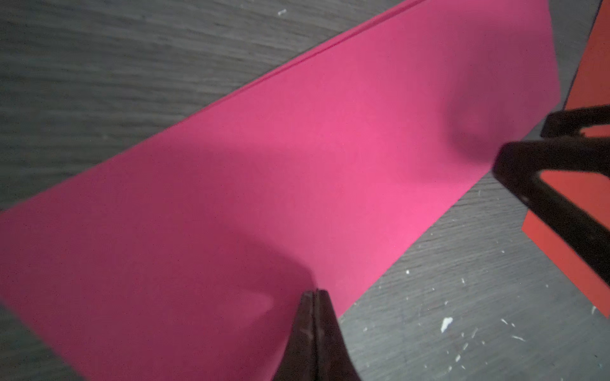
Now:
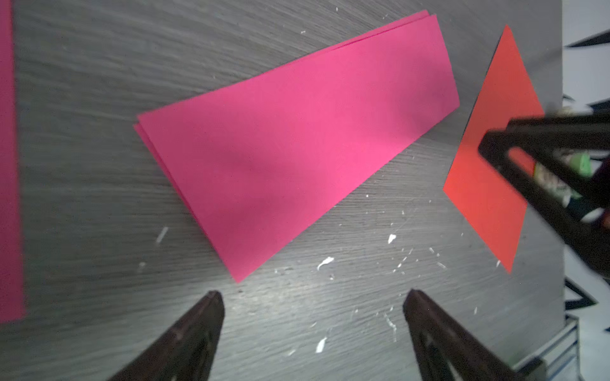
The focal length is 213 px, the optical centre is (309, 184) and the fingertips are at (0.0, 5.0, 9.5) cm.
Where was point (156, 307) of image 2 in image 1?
out of view
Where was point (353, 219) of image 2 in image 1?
[386, 314]
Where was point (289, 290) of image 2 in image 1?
out of view
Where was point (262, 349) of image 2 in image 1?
out of view
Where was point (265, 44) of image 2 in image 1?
[206, 49]
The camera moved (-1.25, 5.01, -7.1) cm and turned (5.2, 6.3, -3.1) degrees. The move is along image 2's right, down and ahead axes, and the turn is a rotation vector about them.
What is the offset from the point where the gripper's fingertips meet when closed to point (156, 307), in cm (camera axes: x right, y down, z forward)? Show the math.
Same point in image 1: out of view, so can't triangulate
Estimated depth ~ 11.7 cm
Right of the camera ~ -8.4 cm
Down from the camera ~ 6.4 cm
From the fingertips = (right, down, depth) - fingertips = (-8.4, 6.4, 11.7) - (0.0, 5.0, 9.5) = (-8.4, 1.4, 2.2) cm
Between the fingers? no
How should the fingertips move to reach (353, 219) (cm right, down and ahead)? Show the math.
Same point in image 1: (386, 314)
Lens distortion: small
Without the rotation = (386, 314) rotated by (-5.2, -6.3, 3.1) degrees = (357, 341)
Disparity in y = 341 - 219 = 122 px
Pixels from centre = 341 - 184 = 157 px
Depth = (focal length * move down - pixels from centre * move ahead) / disparity = (213 * 5.01 - 157 * (-7.1)) / 122 = (1067.13 - (-1114.7)) / 122 = 2181.83 / 122 = 17.9 cm
Right of the camera = (x - centre x) * depth / focal length = (353 - 309) * 17.9 / 213 = 3.7 cm
Down from the camera = (y - centre y) * depth / focal length = (219 - 184) * 17.9 / 213 = 2.9 cm
From the fingertips = (right, down, depth) - fingertips = (3.7, 2.9, 17.9) - (0.0, 5.0, 9.5) = (3.7, -2.1, 8.4) cm
Between the fingers? no
